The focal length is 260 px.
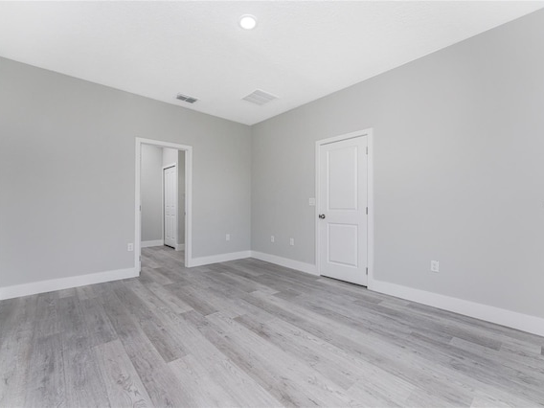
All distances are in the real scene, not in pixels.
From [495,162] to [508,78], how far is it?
2.53 ft

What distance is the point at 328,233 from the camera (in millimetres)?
4003

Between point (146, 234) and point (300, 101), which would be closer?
point (300, 101)

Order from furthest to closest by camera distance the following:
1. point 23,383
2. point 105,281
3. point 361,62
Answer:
point 105,281
point 361,62
point 23,383

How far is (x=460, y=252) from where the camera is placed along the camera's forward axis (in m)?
2.67

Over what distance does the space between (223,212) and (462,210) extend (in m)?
3.78

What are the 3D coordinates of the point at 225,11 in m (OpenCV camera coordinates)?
(-0.40, -1.68, 2.24)

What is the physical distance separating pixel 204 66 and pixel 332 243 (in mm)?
2979

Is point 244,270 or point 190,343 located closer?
point 190,343

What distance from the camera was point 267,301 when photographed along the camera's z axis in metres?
2.99

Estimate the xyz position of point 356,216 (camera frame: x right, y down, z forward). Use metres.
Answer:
(1.18, 0.18, 3.60)

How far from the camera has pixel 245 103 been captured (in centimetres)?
431

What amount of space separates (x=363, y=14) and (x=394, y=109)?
49.5 inches

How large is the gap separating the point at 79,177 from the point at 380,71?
13.7ft

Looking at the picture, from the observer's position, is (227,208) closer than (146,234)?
Yes

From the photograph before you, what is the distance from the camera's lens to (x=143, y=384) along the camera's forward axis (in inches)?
62.5

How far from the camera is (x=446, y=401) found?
4.82 ft

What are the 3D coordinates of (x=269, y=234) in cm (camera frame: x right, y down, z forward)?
(-5, 59, 500)

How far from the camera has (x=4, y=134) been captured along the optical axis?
297cm

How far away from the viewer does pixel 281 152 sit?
4.79m

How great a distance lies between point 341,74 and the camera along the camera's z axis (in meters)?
3.31

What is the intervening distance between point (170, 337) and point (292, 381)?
1114 millimetres

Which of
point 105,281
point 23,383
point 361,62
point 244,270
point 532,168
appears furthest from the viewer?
point 244,270
